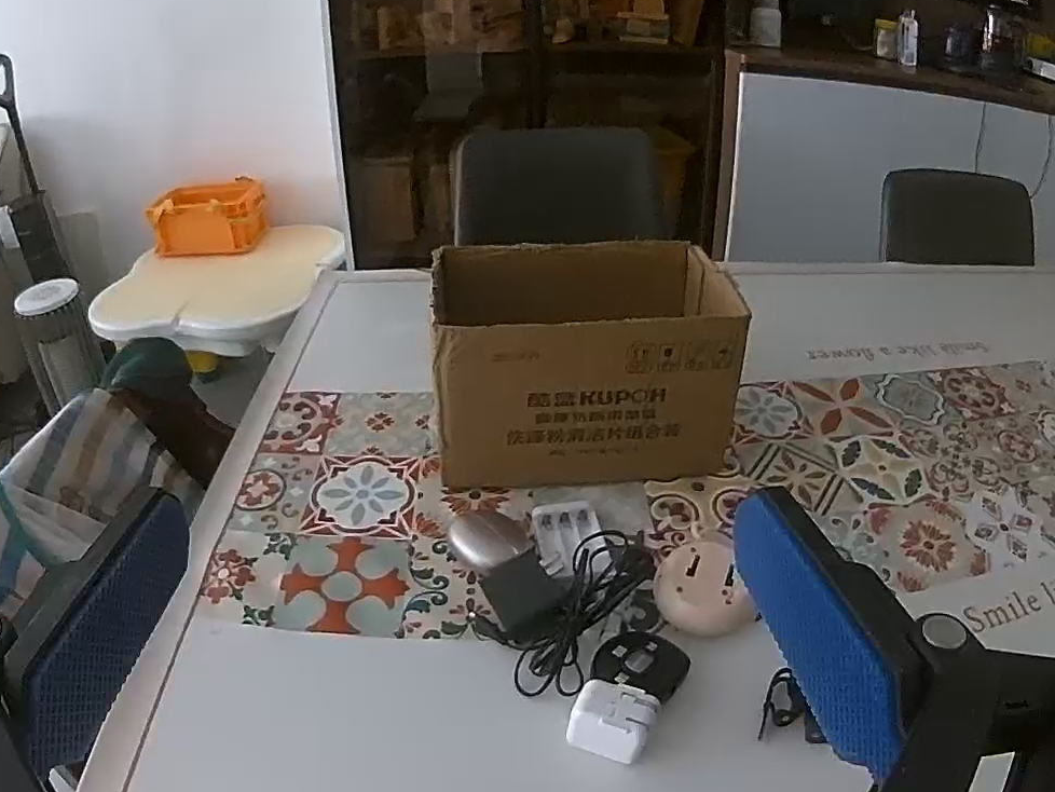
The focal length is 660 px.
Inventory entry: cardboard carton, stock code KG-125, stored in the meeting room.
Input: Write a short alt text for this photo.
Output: Cardboard box and small electronics on a patterned table
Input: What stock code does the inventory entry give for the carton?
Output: KG-125
Input: What's the z-distance of the striped-covered chair near (70, 488) from the camera in cm?
Output: 47.3 centimetres
Input: the depth at the white battery charger near (564, 523) in cm?
Output: 47.1 centimetres
Input: Order the grey mouse near (491, 537) and the white plug adapter near (614, 722) by distance to the camera: which is closest?
Output: the white plug adapter
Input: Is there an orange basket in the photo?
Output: Yes, there is an orange basket in the photo.
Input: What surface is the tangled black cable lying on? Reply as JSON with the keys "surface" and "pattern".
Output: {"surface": "white table", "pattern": "colourful floral tiles"}
